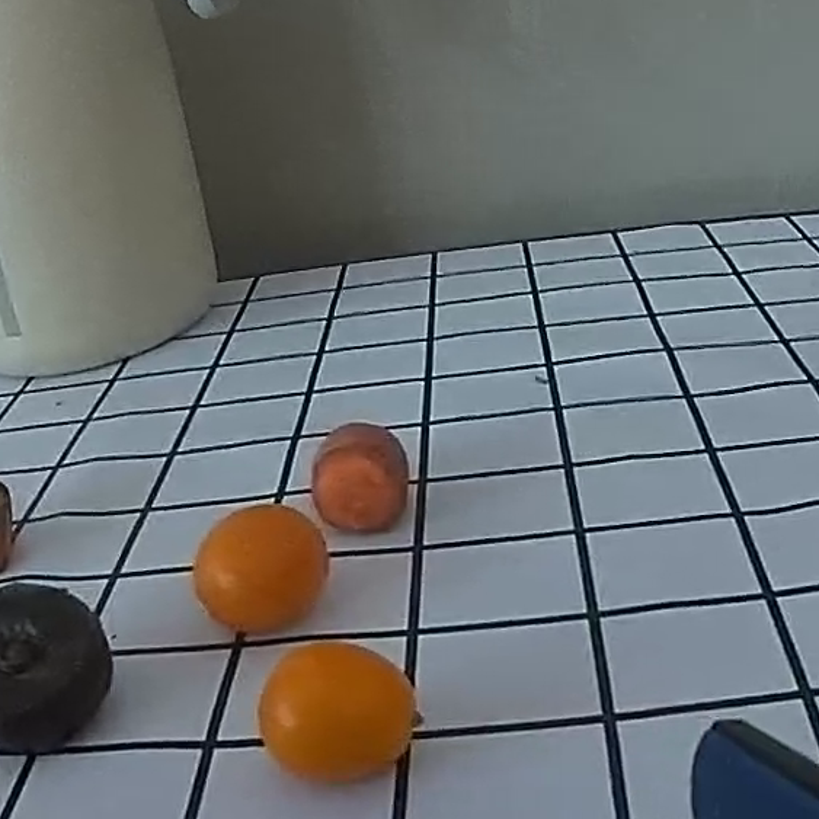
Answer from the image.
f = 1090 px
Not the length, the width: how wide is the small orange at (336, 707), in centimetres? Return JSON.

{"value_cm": 3.4}

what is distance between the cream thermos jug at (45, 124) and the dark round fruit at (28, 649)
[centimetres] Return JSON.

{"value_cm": 27.1}

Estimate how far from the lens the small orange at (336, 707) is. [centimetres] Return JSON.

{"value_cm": 22.4}

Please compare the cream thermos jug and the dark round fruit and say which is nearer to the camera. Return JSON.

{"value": "dark round fruit"}

